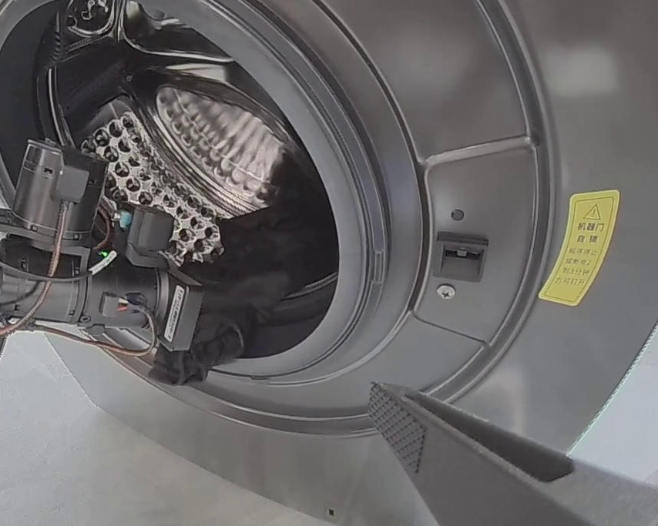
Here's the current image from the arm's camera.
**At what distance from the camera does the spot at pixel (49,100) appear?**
Roughly 10.9 inches from the viewpoint.

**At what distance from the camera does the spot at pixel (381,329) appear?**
Roughly 9.1 inches from the viewpoint.

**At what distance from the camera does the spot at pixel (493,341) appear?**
Roughly 8.1 inches from the viewpoint.

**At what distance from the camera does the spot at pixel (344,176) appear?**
Roughly 6.8 inches from the viewpoint.

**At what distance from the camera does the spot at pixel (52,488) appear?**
Roughly 19.6 inches from the viewpoint.

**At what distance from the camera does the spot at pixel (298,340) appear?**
Roughly 11.0 inches from the viewpoint.

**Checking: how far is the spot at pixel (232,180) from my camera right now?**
Around 20.2 inches.

